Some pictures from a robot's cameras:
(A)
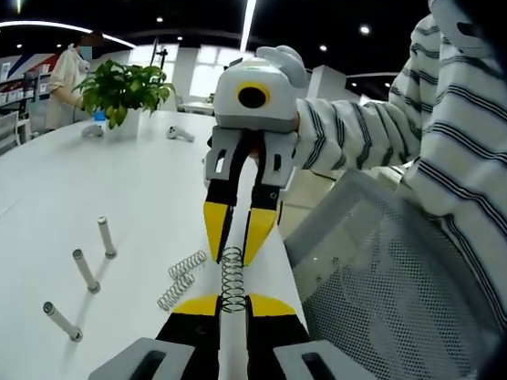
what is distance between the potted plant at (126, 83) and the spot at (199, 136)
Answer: 436 millimeters or so.
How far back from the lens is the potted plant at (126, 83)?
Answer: 484 millimeters or so.
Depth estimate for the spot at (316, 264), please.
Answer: I'd say 270 millimeters.
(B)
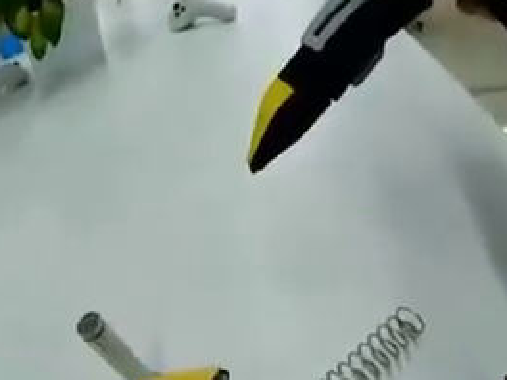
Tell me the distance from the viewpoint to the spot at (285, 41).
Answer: 514 millimeters or so.
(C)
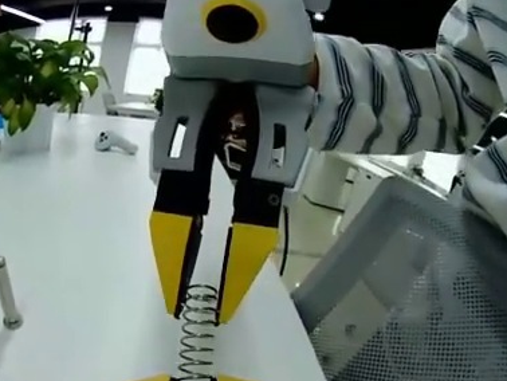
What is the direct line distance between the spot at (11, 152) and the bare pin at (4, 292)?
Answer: ~613 millimeters
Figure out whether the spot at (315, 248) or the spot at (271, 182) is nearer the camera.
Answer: Looks like the spot at (271, 182).
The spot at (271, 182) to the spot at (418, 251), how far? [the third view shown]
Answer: Roughly 184 millimeters.
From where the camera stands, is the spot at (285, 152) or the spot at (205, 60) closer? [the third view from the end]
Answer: the spot at (285, 152)
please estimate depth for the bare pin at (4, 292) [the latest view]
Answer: That's 125 millimeters.
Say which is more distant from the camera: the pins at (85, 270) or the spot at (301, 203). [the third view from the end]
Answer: It's the spot at (301, 203).
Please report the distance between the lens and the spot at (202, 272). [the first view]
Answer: It's about 214 millimeters away.
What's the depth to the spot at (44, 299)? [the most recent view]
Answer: 171 millimeters from the camera.
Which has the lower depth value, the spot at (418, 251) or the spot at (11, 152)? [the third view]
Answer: The spot at (418, 251) is in front.
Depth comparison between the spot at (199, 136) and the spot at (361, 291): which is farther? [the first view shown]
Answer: The spot at (199, 136) is further.
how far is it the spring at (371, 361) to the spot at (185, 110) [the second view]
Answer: Straight line: 310 millimeters.
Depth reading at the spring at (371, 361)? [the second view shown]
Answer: Around 160 millimeters.
